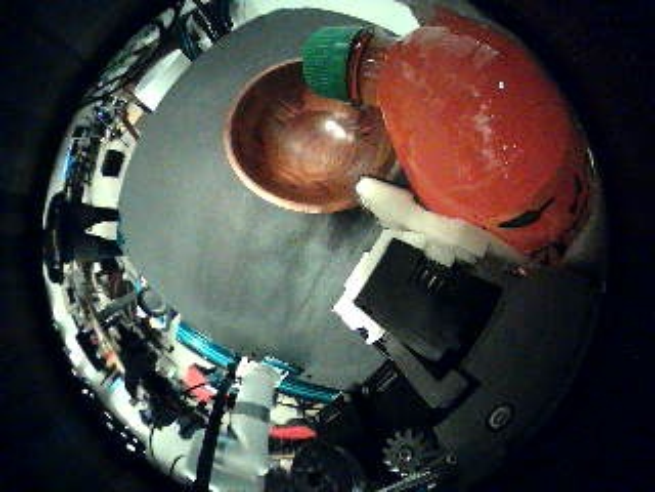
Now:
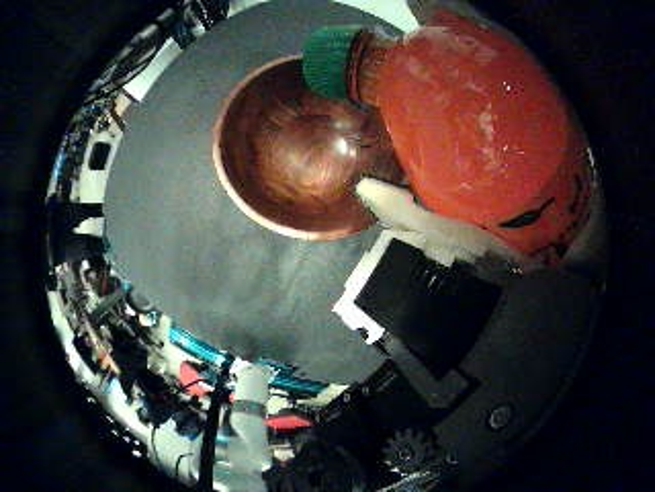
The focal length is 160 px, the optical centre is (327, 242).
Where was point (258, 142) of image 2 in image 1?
[265, 137]
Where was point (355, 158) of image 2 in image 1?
[355, 147]
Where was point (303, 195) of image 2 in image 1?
[308, 182]
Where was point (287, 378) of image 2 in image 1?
[295, 383]
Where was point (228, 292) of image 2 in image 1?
[235, 287]
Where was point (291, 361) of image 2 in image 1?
[296, 363]
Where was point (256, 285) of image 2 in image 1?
[263, 280]
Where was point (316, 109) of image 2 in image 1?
[317, 106]
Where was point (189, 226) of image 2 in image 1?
[200, 222]
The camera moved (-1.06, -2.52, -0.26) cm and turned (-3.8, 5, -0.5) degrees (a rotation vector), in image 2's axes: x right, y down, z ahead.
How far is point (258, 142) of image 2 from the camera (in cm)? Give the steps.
Same point in image 1: (265, 137)
Lens distortion: too large to triangulate
Estimated depth ~ 13.6 cm
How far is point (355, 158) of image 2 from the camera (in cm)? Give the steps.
Same point in image 1: (355, 147)
Lens distortion: too large to triangulate
Estimated depth ~ 16.1 cm
